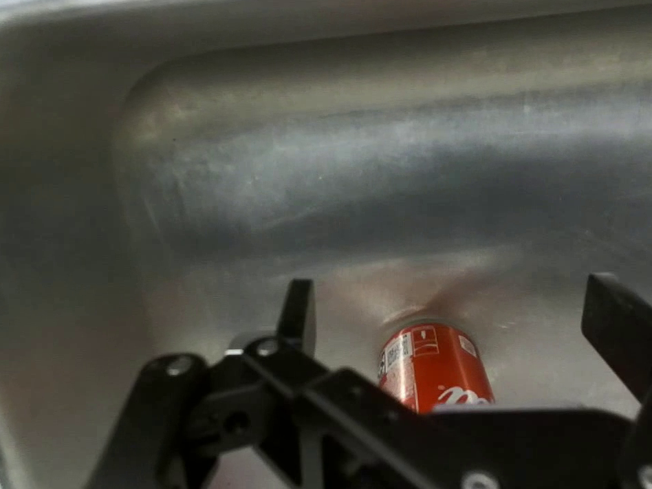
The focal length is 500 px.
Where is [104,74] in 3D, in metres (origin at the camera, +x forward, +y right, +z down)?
(0.182, -0.078, -0.060)

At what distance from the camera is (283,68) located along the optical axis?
219 mm

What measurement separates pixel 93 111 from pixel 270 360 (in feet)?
0.430

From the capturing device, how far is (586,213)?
23.2 centimetres

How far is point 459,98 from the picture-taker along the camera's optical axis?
0.220 metres

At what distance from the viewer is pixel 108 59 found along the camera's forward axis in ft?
0.565

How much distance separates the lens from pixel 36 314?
0.178 metres

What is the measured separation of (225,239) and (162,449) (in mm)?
170

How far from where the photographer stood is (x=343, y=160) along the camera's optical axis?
0.234m

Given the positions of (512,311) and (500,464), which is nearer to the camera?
(500,464)

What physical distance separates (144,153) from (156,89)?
0.029 metres

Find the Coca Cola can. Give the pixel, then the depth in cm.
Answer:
(436,371), 20.6 cm

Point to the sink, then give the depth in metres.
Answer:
[41,203], 0.179 metres

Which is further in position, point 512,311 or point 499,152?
point 512,311

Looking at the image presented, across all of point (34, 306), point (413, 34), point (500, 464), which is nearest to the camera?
point (500, 464)

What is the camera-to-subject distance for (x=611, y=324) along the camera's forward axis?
0.138m

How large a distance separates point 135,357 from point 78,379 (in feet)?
0.131

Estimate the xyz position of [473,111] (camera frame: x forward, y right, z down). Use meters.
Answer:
(0.221, 0.066, -0.059)

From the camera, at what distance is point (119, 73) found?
0.624ft
